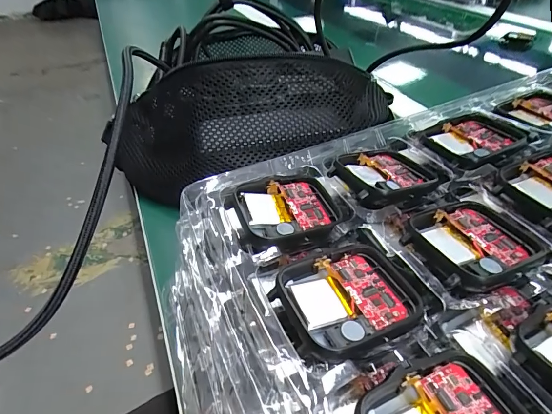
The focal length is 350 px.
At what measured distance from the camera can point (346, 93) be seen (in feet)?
0.957

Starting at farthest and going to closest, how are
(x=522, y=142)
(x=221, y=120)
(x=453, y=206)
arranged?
(x=221, y=120) → (x=522, y=142) → (x=453, y=206)

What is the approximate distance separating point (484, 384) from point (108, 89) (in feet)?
6.190

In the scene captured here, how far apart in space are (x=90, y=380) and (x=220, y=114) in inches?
35.87

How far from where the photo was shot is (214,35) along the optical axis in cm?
38.0

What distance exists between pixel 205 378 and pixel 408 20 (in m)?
1.072

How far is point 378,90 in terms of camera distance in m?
0.358

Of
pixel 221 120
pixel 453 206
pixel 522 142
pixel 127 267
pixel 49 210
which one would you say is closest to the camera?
pixel 453 206

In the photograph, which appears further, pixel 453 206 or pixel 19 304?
pixel 19 304

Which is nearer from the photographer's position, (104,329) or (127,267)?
(104,329)

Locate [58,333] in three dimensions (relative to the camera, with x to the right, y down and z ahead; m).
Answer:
(-0.592, 0.344, 0.942)

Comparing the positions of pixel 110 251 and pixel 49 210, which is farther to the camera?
pixel 49 210

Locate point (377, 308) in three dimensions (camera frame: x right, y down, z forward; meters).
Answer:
(0.034, 0.034, 0.120)

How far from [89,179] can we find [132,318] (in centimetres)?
65.6

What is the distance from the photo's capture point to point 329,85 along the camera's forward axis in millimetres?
281

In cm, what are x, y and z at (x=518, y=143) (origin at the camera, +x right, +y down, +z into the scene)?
(12.1, -3.2, 17.8)

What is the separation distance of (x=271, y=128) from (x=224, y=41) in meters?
0.190

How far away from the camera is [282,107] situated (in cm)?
27.4

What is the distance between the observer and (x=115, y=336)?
0.957 m

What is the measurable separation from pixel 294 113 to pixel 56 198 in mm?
1426

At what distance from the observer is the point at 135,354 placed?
0.927m

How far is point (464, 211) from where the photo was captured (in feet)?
0.494

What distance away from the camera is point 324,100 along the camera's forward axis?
11.06 inches
